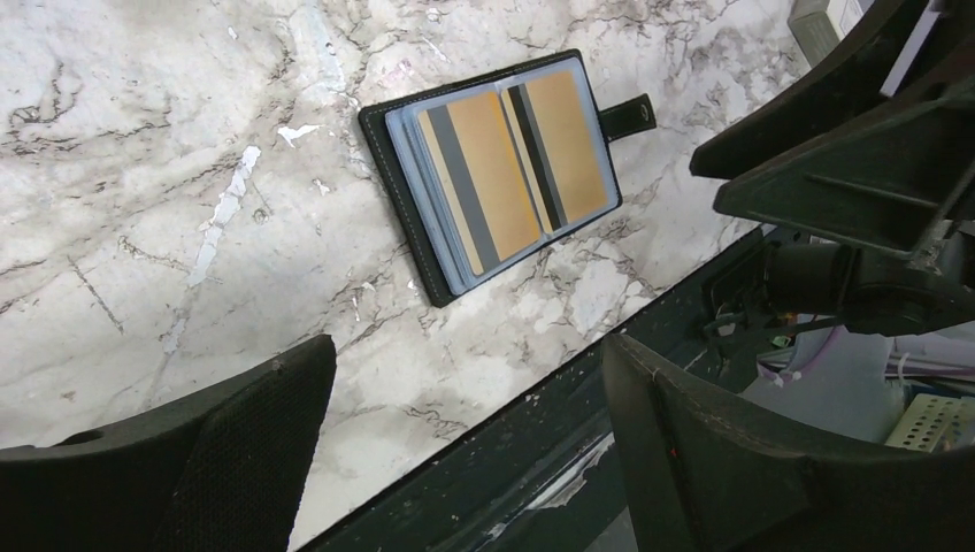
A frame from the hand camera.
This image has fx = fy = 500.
<question>Find the true width of the card holder at x=489, y=150. [mm] Leave out the unit.</question>
<answer>100</answer>
<question>Measure longest side of the tan credit card at x=465, y=132. [mm] Leave out the unit.</question>
<answer>86</answer>
<question>Camera-to-tan credit card at x=465, y=132 range (mm)? Leave out the unit.</question>
<answer>254</answer>
